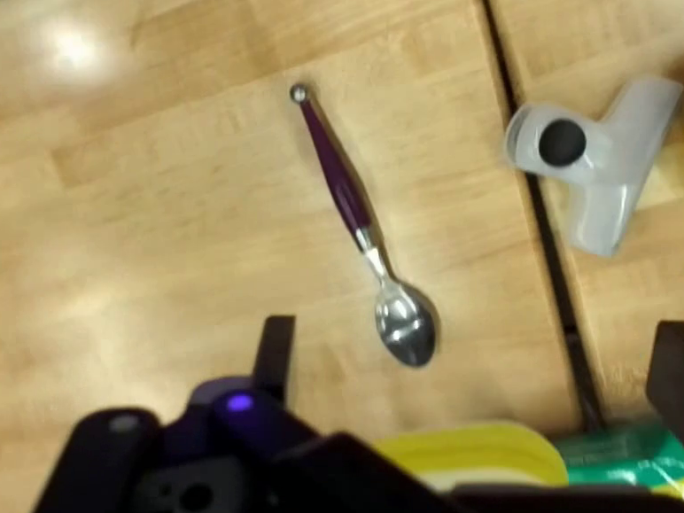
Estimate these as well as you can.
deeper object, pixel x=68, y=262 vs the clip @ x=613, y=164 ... pixel x=68, y=262
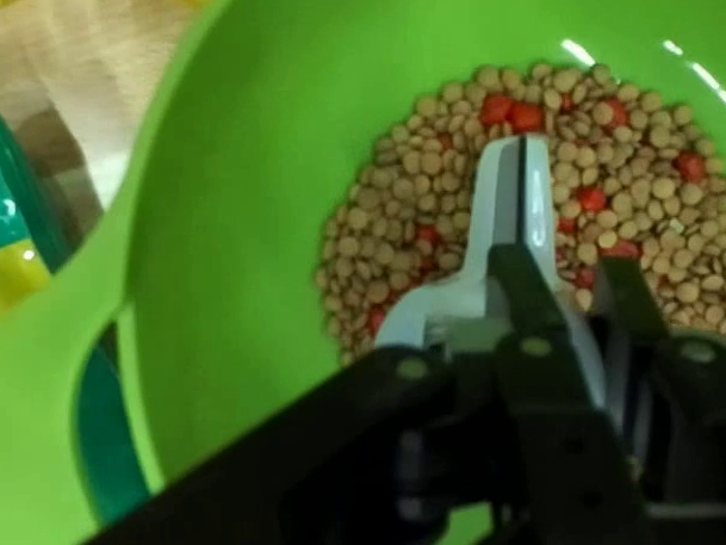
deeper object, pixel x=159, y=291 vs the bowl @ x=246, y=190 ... the bowl @ x=246, y=190
